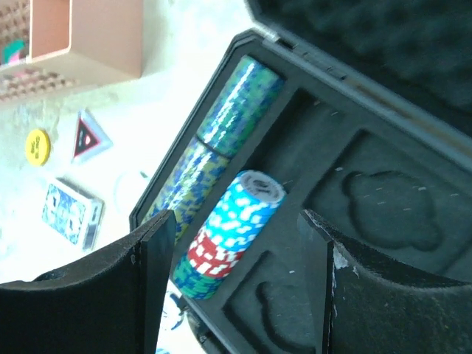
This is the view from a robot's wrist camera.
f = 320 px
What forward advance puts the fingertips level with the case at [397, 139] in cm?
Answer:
The case at [397, 139]: 6.1 centimeters.
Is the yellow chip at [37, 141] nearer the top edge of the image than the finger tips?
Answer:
Yes.
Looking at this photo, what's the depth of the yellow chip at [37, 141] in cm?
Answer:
Estimated at 45.0 centimeters.
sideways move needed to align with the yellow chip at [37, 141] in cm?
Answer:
That's 28.5 centimeters to the left.
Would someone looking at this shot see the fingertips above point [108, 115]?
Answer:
No.
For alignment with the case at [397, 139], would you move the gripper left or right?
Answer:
My answer: right.
